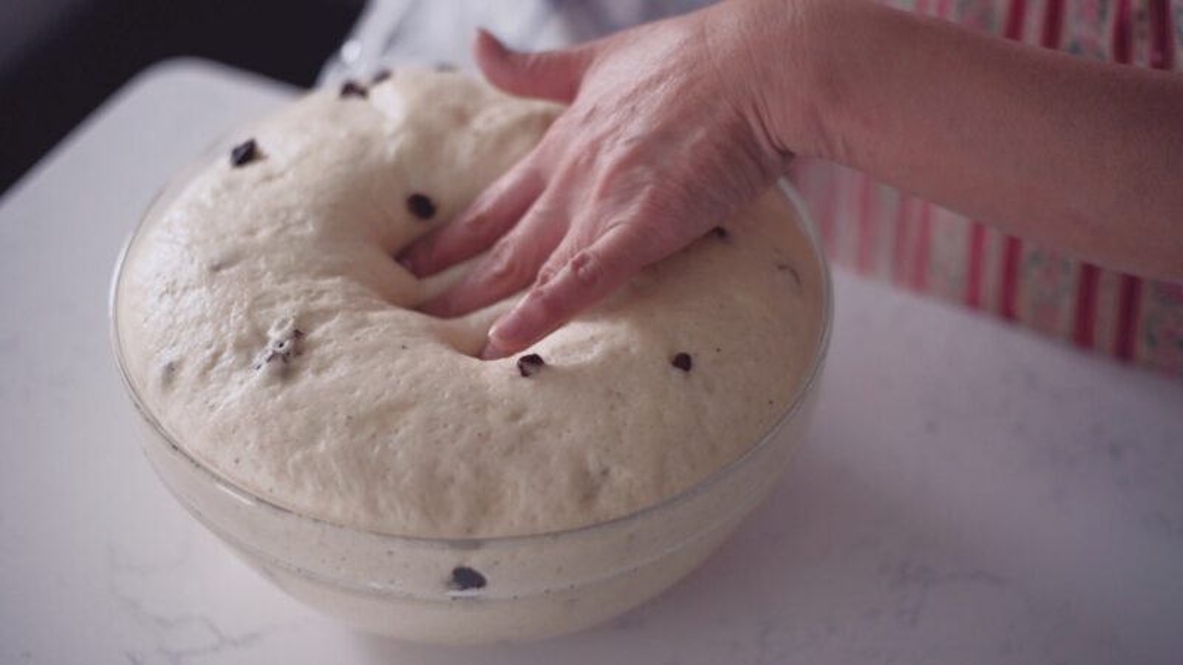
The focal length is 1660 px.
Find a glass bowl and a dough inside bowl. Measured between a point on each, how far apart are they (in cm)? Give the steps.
Glass bowl: pixel (506, 566), depth ~ 57.8 cm
Dough inside bowl: pixel (405, 383), depth ~ 61.3 cm
Offset in the image plane ~ 7.4 cm
Depth offset = 61.3 - 57.8 = 3.5 cm
Distance = sqrt(offset in the image plane**2 + depth offset**2) = sqrt(7.4**2 + 3.5**2) = 8.2 cm
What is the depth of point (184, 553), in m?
0.702
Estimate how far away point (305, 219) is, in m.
0.682
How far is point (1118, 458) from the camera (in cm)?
74.3
